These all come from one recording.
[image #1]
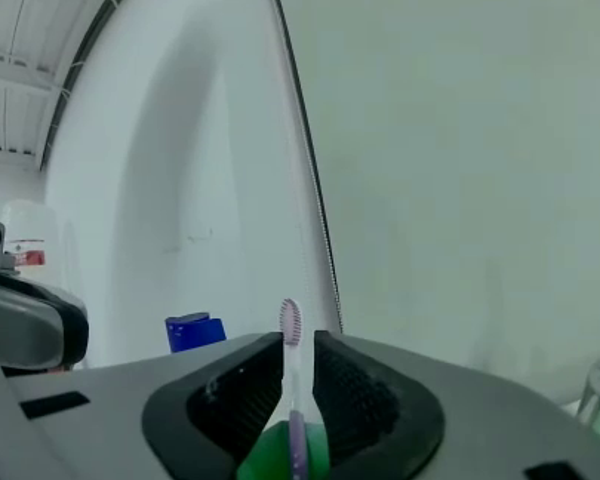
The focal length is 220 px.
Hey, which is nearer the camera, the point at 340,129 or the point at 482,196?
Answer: For the point at 340,129 versus the point at 482,196, closer to the camera is the point at 482,196.
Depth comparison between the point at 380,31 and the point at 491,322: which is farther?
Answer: Of the point at 380,31 and the point at 491,322, the one with the larger depth is the point at 380,31.
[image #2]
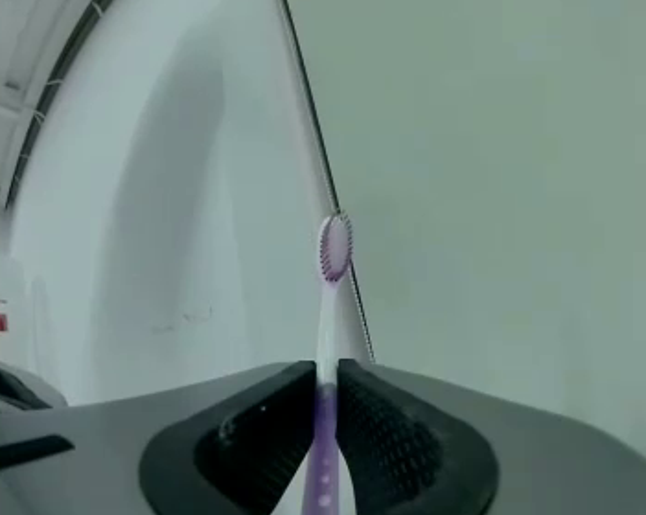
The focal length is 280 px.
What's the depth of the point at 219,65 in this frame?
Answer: The camera sees the point at 219,65 at a depth of 0.263 metres.
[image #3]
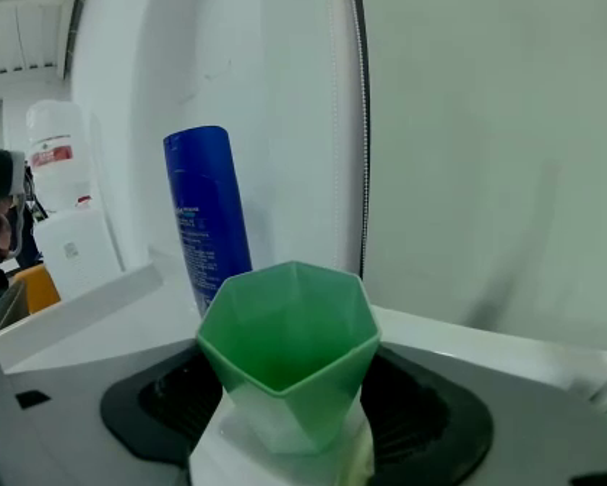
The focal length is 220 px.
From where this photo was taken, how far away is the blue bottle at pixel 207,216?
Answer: The camera's distance to the blue bottle at pixel 207,216 comes out to 0.114 metres.
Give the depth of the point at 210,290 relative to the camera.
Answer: As far as I can tell, the point at 210,290 is 0.131 metres from the camera.
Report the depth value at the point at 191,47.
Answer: The depth at the point at 191,47 is 0.167 metres.
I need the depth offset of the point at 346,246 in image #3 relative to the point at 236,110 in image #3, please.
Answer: From the camera, the point at 346,246 in image #3 is more distant than the point at 236,110 in image #3 by 0.166 metres.
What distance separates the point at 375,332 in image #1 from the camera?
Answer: From where the picture was taken, the point at 375,332 in image #1 is about 0.290 metres away.
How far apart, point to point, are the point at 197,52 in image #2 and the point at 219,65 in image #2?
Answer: The actual distance between the point at 197,52 in image #2 and the point at 219,65 in image #2 is close to 0.083 metres.
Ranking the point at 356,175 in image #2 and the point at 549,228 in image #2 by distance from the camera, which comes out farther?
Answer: Of the two, the point at 356,175 in image #2 and the point at 549,228 in image #2, the farther is the point at 356,175 in image #2.
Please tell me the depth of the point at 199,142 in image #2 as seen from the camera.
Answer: The range from the camera to the point at 199,142 in image #2 is 0.261 metres.
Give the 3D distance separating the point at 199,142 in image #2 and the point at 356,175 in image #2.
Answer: The vector from the point at 199,142 in image #2 to the point at 356,175 in image #2 has a length of 0.187 metres.
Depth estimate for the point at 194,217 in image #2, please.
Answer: The point at 194,217 in image #2 appears at a camera distance of 0.250 metres.
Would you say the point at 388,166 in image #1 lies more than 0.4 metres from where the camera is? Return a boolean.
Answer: False
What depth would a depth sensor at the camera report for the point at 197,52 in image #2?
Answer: In camera coordinates, the point at 197,52 in image #2 has a depth of 0.296 metres.
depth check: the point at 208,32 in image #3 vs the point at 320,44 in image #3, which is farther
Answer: Seen from the camera, of the point at 208,32 in image #3 and the point at 320,44 in image #3 the further one is the point at 320,44 in image #3.
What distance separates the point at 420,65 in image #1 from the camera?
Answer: The point at 420,65 in image #1 has a depth from the camera of 0.248 metres.
